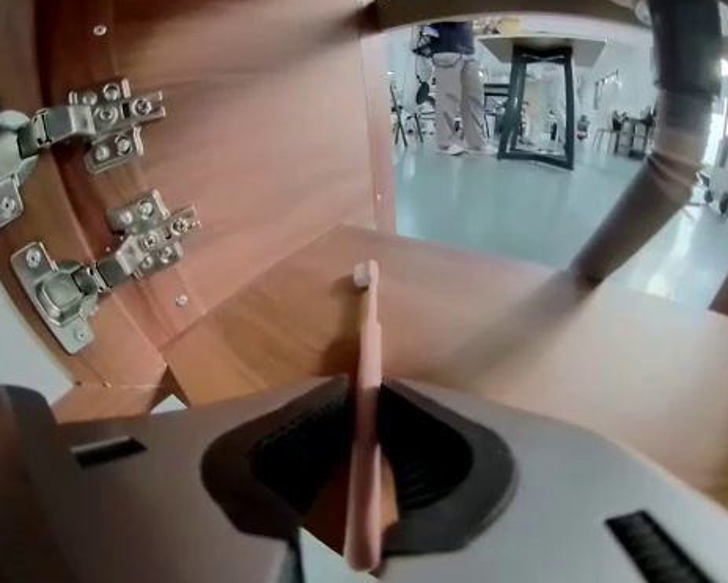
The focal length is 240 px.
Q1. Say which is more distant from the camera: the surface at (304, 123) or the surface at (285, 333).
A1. the surface at (304, 123)

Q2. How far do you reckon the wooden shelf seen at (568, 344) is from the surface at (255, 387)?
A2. 18.8 cm

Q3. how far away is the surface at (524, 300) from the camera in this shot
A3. 15.2 cm

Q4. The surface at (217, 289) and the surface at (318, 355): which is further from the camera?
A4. the surface at (217, 289)

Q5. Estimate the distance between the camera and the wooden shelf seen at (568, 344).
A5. 11.9 cm

